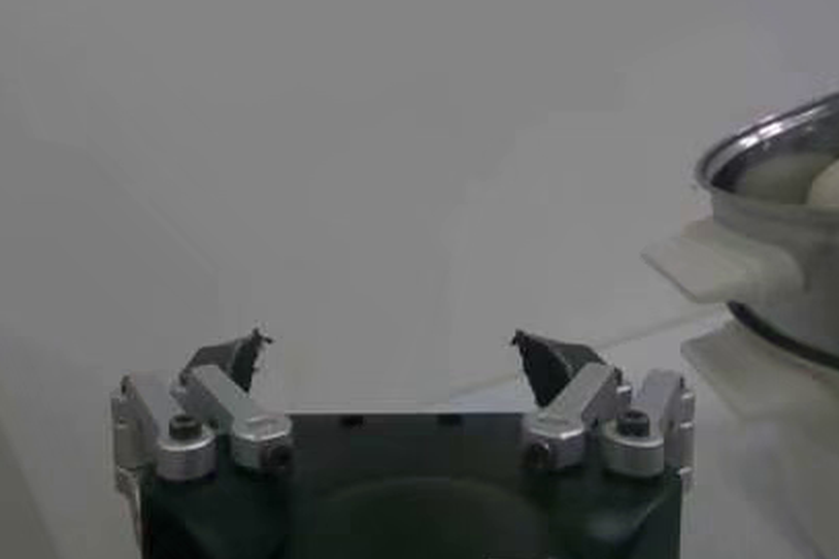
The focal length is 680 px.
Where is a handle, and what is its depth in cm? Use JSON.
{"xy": [724, 267], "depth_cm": 32.0}
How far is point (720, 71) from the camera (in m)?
0.652
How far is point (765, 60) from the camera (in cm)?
65.0
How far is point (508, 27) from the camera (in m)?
0.645
